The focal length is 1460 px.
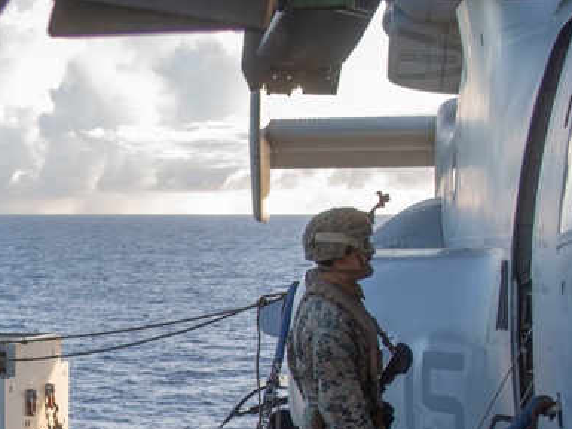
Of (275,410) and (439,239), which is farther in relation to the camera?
(275,410)

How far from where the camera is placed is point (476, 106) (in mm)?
7483

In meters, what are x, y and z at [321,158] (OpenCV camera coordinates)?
(0.31, -0.49, 12.85)

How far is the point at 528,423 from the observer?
5501 mm

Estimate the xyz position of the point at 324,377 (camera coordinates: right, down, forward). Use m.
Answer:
(0.16, 0.70, 6.23)

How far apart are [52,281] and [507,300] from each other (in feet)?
236

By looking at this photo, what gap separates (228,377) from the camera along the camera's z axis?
1382 inches

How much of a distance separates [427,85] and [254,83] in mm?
1580

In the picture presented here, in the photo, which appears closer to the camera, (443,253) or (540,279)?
(540,279)

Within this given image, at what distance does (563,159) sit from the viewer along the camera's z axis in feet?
17.7

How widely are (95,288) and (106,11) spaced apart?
68873mm

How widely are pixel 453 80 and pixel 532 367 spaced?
5.72 m

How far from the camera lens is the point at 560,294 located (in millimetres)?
5135

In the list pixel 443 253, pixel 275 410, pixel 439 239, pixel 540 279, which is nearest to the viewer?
pixel 540 279

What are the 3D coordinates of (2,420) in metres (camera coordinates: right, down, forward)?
(-2.06, 1.50, 10.46)

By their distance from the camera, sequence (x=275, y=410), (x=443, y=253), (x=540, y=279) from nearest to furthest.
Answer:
(x=540, y=279), (x=443, y=253), (x=275, y=410)

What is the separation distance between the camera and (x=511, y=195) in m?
6.47

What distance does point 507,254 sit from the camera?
20.7ft

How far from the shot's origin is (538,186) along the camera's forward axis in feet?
19.1

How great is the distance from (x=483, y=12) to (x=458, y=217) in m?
1.15

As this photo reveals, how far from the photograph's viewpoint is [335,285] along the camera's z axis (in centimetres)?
643

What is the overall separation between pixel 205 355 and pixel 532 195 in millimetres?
35561
